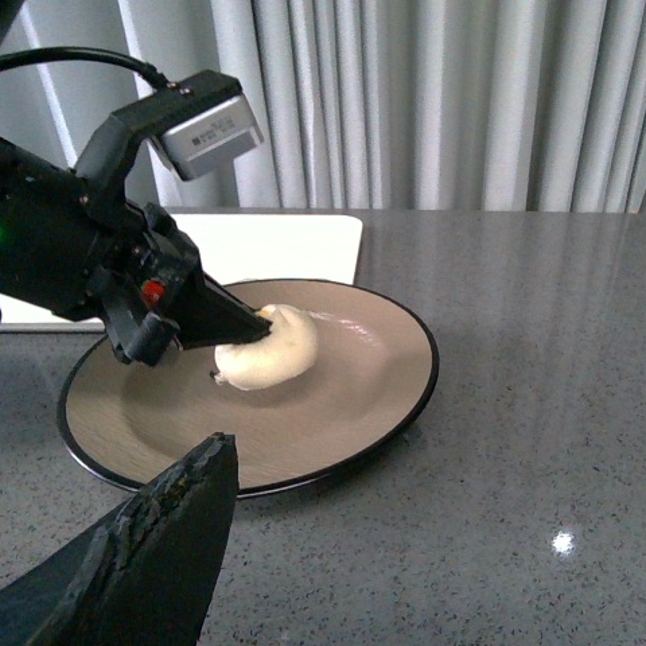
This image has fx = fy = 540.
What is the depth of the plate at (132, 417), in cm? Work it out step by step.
Actual span ≈ 21.4 cm
Edge pixels: (81, 463), (420, 321)
Apparent span = √((420 - 81)² + (463 - 321)²) = 368 px
Depth = focal length × actual span / apparent span = 540 × 21.4 / 368 = 31.4 cm
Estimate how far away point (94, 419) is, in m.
0.284
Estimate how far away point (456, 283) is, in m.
0.536
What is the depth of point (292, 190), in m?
0.725
